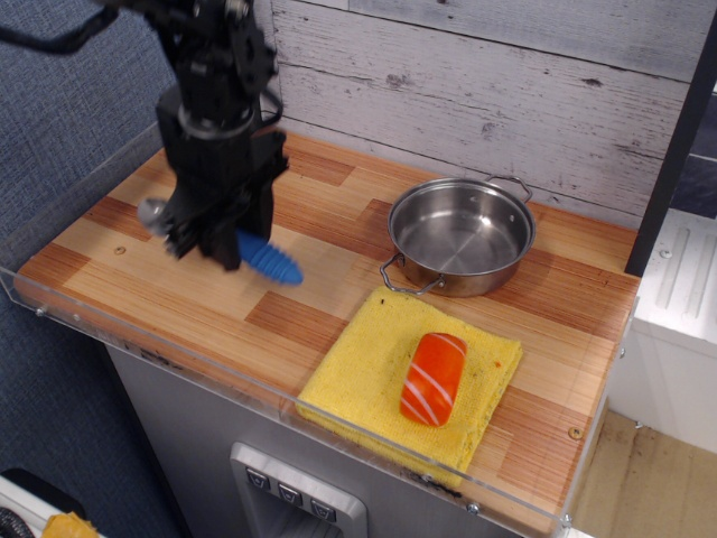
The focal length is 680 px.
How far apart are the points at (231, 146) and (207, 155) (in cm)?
1.4
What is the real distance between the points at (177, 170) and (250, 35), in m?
0.105
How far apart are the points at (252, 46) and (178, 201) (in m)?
0.099
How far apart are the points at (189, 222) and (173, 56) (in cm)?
9.7
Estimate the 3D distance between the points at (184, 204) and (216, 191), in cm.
2.0
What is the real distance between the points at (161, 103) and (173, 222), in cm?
6.7
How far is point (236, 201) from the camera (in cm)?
42.0
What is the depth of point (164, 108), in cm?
37.4
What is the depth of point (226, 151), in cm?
37.7
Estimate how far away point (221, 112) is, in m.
0.357
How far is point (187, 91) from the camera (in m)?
0.354
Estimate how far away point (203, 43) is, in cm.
35.2
